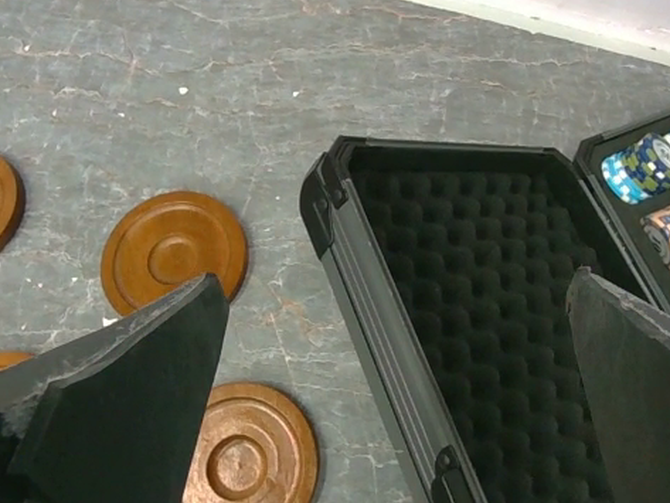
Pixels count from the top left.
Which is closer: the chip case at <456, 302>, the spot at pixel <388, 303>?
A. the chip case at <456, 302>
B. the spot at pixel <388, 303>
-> B
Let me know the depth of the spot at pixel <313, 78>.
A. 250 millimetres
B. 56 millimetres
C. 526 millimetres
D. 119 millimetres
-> C
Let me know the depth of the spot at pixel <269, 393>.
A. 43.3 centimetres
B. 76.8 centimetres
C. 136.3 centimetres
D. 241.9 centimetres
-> A
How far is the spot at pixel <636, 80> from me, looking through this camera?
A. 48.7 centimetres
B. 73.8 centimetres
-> A
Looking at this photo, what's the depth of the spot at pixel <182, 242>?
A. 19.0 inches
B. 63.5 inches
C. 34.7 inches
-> A
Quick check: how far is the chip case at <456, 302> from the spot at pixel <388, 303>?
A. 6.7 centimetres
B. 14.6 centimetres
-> A
